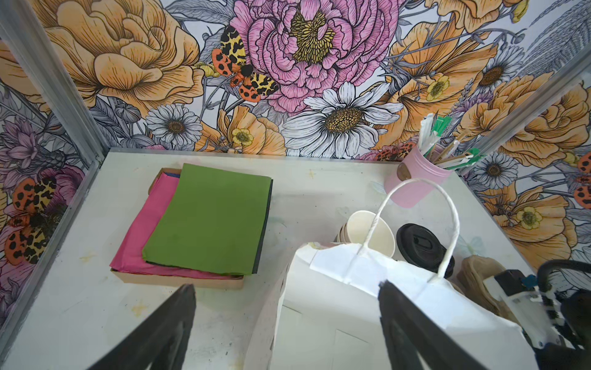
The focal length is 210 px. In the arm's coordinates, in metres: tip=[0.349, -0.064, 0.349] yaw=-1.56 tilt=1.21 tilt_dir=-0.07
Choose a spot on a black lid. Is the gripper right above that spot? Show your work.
Black lid: pixel (421, 248)
Going straight down, the gripper lands at: (245, 356)
Error right in the picture: about 0.302 m
Error up in the picture: about 0.141 m
Picture right, in the arm's axes = (cos(yaw), sin(yaw)) = (cos(-1.56), sin(-1.56)) = (0.011, -1.000)
Picture up, in the arm's axes = (-sin(yaw), cos(yaw)) = (1.000, 0.011)
Move = error right * picture right + error up * picture up = 0.302 * (0.011, -1.000) + 0.141 * (1.000, 0.011) = (0.144, -0.300) m
Target = tip + move = (0.349, -0.064) + (0.144, -0.300) = (0.493, -0.364) m
Length of the move = sqrt(0.144^2 + (-0.300)^2) = 0.333 m
Lined up (within 0.02 m)? 0.333 >= 0.02, so no
